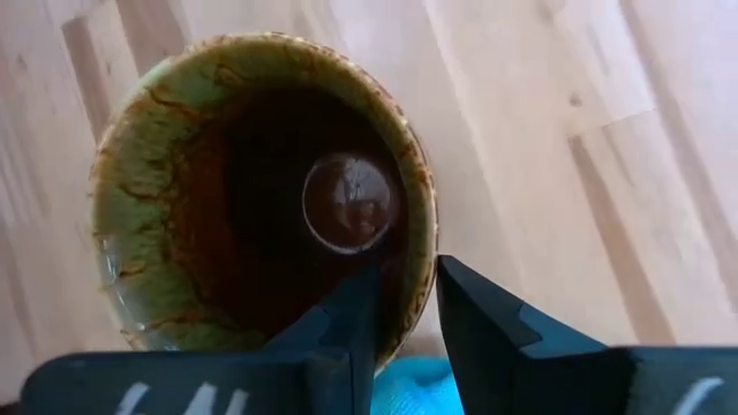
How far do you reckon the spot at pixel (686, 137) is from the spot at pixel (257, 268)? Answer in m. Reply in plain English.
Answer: The real-world distance between the spot at pixel (686, 137) and the spot at pixel (257, 268) is approximately 0.209 m.
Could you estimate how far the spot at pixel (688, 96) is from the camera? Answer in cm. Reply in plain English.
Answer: The range from the camera to the spot at pixel (688, 96) is 17.9 cm.
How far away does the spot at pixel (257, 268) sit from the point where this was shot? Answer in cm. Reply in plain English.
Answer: The camera is separated from the spot at pixel (257, 268) by 15.5 cm.
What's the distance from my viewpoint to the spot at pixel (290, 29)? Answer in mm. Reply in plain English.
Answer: From where the picture was taken, the spot at pixel (290, 29) is about 215 mm away.
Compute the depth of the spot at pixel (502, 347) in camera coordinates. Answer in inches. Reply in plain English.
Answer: The distance between the lens and the spot at pixel (502, 347) is 2.5 in.
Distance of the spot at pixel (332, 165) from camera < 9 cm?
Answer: no
